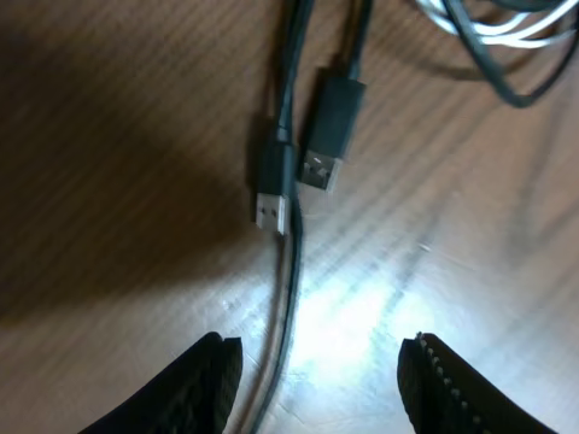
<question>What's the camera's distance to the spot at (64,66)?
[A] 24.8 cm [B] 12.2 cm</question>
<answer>[B] 12.2 cm</answer>
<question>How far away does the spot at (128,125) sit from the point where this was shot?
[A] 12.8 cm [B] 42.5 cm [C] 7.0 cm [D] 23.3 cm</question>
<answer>[A] 12.8 cm</answer>
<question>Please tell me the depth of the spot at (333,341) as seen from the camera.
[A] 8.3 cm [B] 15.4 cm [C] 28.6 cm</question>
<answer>[B] 15.4 cm</answer>
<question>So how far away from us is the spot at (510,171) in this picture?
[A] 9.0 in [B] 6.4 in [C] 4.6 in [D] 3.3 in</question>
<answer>[B] 6.4 in</answer>
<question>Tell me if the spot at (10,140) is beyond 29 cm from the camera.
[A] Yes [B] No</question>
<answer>[B] No</answer>
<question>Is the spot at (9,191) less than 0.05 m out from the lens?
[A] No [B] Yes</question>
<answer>[A] No</answer>
